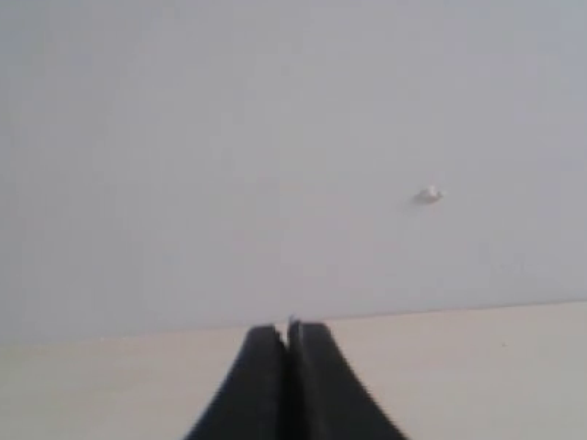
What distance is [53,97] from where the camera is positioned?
2.099ft

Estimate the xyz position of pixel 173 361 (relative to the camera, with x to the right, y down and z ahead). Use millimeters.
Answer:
(-114, 134, 687)

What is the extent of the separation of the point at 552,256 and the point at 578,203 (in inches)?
2.32

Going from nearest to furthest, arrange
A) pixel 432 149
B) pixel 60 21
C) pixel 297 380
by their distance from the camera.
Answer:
pixel 297 380
pixel 60 21
pixel 432 149

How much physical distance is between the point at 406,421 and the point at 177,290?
10.52 inches

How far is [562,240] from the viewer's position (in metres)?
0.718

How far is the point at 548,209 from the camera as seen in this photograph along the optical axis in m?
0.705

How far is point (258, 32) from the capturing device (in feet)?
2.047

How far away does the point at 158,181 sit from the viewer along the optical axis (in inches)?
26.62

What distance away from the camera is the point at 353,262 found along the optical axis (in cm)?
72.0

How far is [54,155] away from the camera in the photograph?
0.663 m

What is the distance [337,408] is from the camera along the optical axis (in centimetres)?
8.9

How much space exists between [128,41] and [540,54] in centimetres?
36.5

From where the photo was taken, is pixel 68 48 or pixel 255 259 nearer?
pixel 68 48

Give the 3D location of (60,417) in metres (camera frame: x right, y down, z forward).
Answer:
(-0.196, 0.166, 0.615)

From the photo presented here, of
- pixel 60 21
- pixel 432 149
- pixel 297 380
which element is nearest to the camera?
pixel 297 380

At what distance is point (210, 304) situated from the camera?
0.731 m

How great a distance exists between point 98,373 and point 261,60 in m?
0.327

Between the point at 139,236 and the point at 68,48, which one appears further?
the point at 139,236

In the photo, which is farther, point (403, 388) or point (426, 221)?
point (426, 221)

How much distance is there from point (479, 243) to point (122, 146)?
1.173 ft

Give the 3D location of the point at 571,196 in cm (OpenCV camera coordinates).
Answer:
(26.6, -2.3, 70.0)

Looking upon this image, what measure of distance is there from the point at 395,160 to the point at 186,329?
0.274 metres
